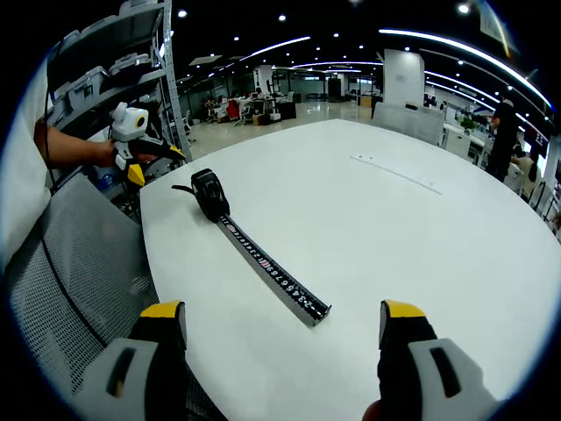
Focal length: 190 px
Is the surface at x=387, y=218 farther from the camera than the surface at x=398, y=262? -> yes
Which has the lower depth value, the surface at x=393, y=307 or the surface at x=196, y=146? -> Going with the surface at x=393, y=307.
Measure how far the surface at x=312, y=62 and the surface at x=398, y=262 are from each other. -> About 7.09 m apart.
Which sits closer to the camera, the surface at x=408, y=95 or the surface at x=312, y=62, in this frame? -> The surface at x=408, y=95 sits closer.
